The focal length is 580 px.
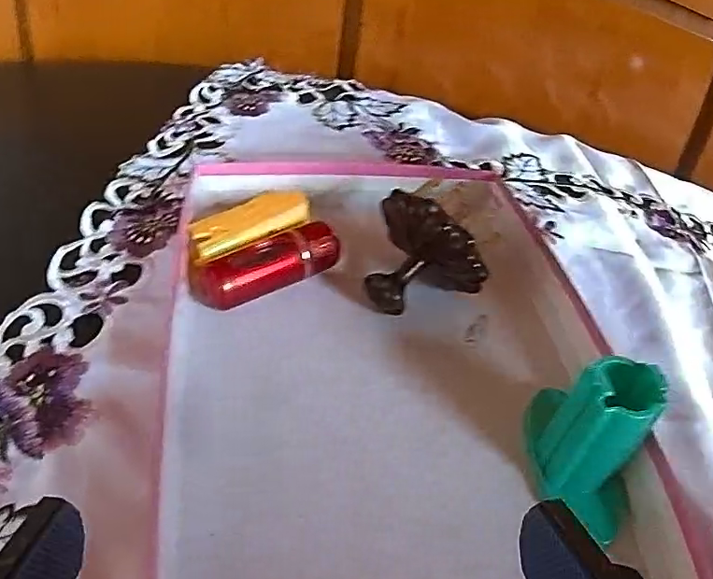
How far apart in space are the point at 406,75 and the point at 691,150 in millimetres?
312

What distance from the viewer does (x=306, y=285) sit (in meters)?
0.281

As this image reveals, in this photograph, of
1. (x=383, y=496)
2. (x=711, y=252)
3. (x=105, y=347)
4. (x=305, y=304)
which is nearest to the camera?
(x=383, y=496)

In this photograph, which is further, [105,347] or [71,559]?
[105,347]

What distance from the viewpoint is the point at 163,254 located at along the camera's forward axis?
0.292 meters

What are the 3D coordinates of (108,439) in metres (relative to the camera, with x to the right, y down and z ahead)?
(-0.095, 0.057, 0.202)

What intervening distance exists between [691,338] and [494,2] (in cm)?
34.4

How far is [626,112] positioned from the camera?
0.517 meters

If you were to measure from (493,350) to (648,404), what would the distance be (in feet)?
0.297

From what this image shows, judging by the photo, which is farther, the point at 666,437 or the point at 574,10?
the point at 574,10

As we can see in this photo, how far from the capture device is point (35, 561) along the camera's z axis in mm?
78

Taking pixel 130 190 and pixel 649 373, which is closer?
pixel 649 373

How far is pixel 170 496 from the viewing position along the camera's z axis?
0.186 meters

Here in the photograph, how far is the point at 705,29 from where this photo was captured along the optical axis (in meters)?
0.444

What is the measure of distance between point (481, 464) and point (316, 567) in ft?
0.258

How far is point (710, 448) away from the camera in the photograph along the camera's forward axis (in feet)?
0.799

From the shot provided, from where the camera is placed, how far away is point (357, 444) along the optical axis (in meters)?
0.216

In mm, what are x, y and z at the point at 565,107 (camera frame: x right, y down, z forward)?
(210, -182, 527)

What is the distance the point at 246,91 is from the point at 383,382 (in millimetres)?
317

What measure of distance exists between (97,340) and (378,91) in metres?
0.359

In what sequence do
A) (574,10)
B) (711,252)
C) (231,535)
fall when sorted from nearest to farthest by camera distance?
1. (231,535)
2. (711,252)
3. (574,10)

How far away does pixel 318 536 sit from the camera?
185 millimetres

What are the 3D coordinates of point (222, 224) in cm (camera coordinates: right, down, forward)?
(-6.5, -3.2, 27.6)
